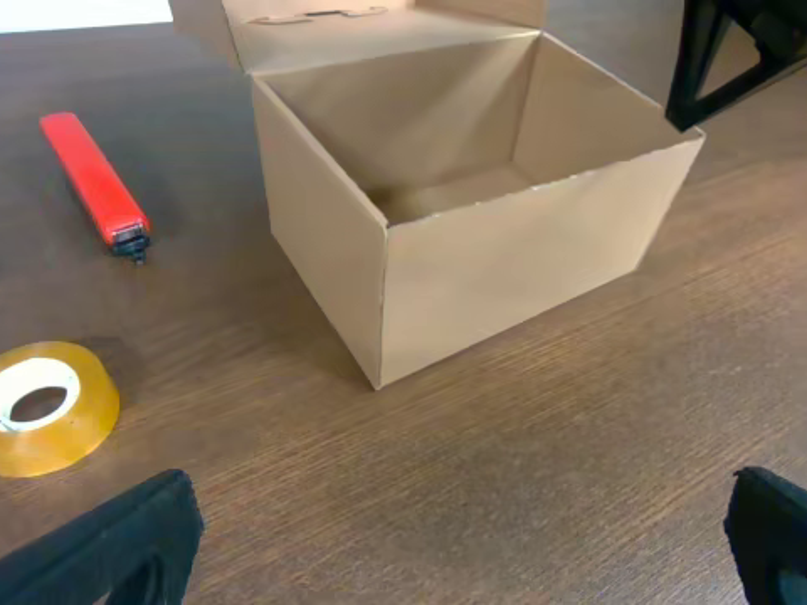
So is the yellow tape roll at (22, 447) left of the fingers, or right of them? Tell me briefly.
To line up with the yellow tape roll at (22, 447), the gripper must shift left.

How far does the camera sit from the yellow tape roll at (22, 447)? Tell me briefly.
The depth of the yellow tape roll at (22, 447) is 20.8 cm.

What is the fingertip distance to the box at (474, 167)? Tell me briefly.
Distance from the claw tips to the box at (474, 167) is estimated at 32.4 cm.

